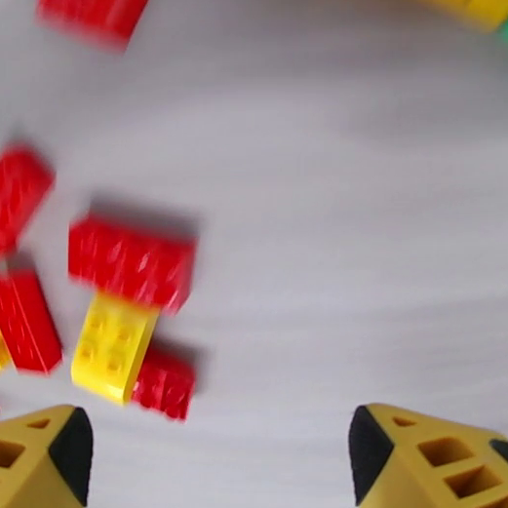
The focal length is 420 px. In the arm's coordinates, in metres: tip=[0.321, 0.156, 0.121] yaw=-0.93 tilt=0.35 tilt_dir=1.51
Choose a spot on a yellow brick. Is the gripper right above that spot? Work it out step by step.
Yellow brick: at (117, 330)
Going straight down, the gripper lands at: (295, 274)
Error right in the image ≈ -0.083 m
Error up in the image ≈ -0.027 m
Image right, in the arm's axes = (cos(yaw), sin(yaw)) = (cos(-0.93), sin(-0.93)) = (0.598, -0.802)
Image up, in the arm's axes = (-sin(yaw), cos(yaw)) = (0.802, 0.598)
Move = error right × image right + error up × image up = -0.083 × (0.598, -0.802) + (-0.027) × (0.802, 0.598) = (-0.071, 0.050) m
New position = tip + move = (0.321, 0.156) + (-0.071, 0.050) = (0.250, 0.206) m
Length of the move = √((-0.071)² + 0.050²) = 0.087 m
Lined up (within 0.02 m)? 0.087 ≥ 0.02, so no
